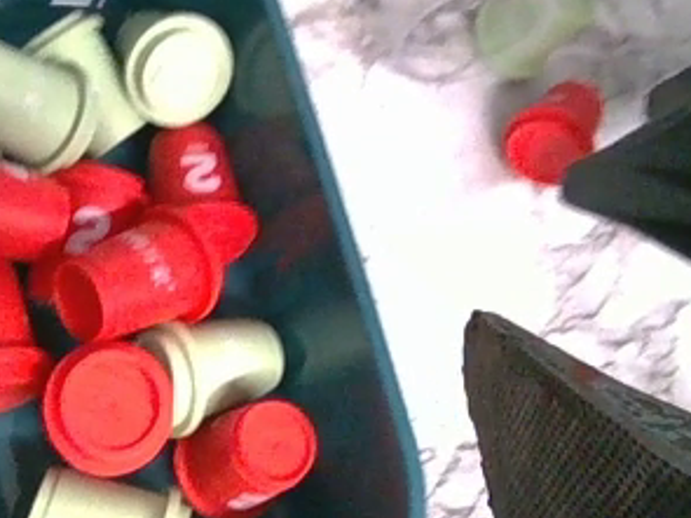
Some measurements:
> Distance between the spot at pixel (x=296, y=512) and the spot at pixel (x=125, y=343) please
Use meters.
0.084 m
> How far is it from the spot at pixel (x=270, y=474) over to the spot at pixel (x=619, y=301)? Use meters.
0.199 m
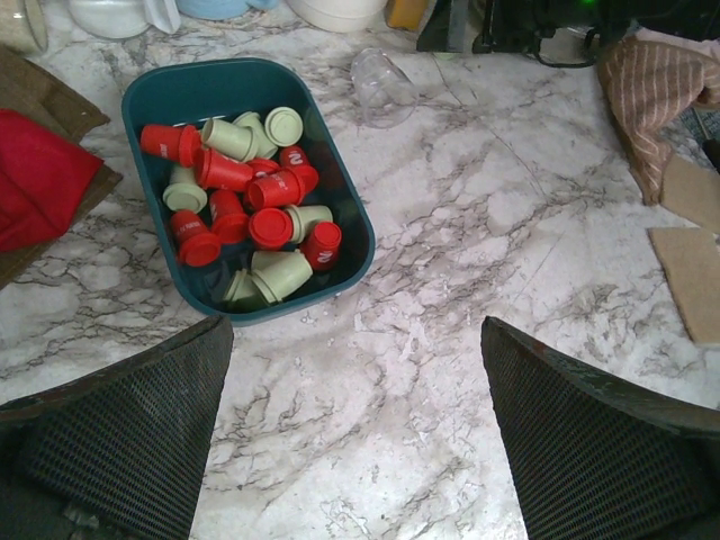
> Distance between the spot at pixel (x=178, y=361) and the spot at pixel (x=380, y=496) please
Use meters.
0.302 m
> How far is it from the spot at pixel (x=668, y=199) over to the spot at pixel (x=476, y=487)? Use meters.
0.471 m
